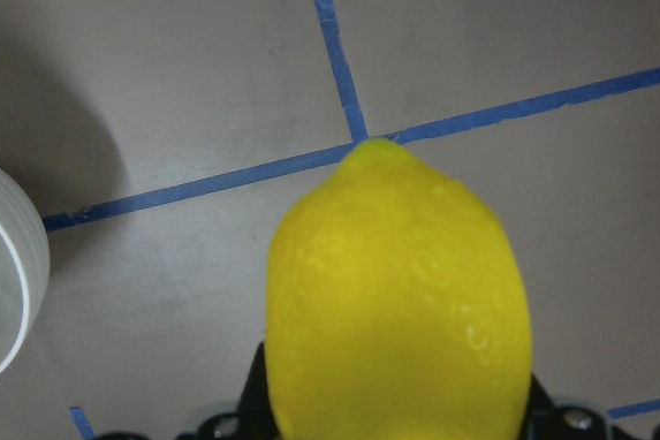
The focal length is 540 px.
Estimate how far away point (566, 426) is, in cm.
10.9
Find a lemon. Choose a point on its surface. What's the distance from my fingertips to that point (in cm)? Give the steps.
Where the fingertips would meet: pixel (383, 368), depth ≈ 16.0 cm
Lemon: pixel (400, 301), depth ≈ 11.2 cm
Forward = object depth − fingertip depth = 11.2 − 16.0 = -4.8 cm
Right of the fingertips ≈ 0.0 cm
Down from the fingertips ≈ -3.1 cm
Straight-line distance = √(forward² + right² + down²) = √((-4.8)² + 0.0² + (-3.1)²) = 5.7 cm
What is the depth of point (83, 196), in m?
0.33
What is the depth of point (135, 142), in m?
0.32
